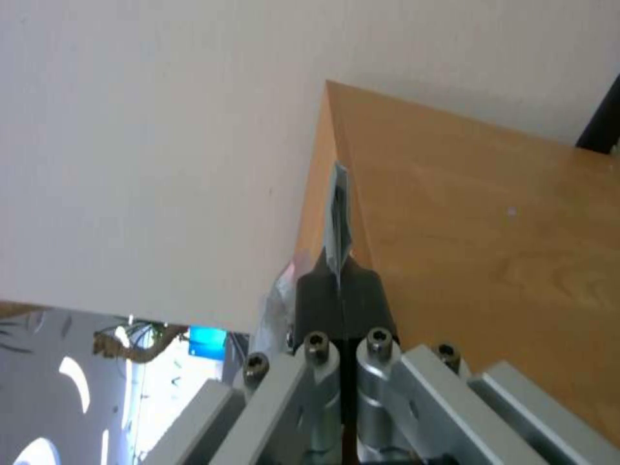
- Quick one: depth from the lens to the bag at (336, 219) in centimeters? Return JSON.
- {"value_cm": 12.8}
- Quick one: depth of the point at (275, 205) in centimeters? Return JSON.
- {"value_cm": 49.4}
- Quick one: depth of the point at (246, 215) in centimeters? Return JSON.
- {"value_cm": 50.2}
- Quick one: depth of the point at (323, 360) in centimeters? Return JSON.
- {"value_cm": 9.5}
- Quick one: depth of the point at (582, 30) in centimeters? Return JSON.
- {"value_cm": 39.5}
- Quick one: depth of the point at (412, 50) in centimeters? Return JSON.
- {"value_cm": 39.6}
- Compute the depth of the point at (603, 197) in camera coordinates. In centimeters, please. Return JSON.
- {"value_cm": 33.9}
